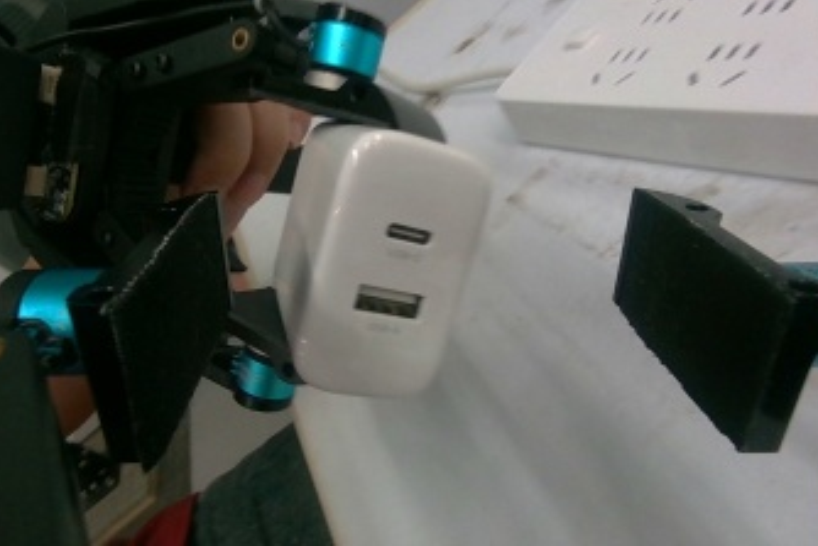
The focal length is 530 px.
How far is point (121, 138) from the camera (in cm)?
15.4
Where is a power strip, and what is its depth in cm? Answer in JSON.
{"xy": [723, 69], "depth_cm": 18.7}
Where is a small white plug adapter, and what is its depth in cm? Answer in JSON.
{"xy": [341, 307], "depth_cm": 11.1}
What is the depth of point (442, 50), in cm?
41.8
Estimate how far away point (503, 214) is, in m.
0.25
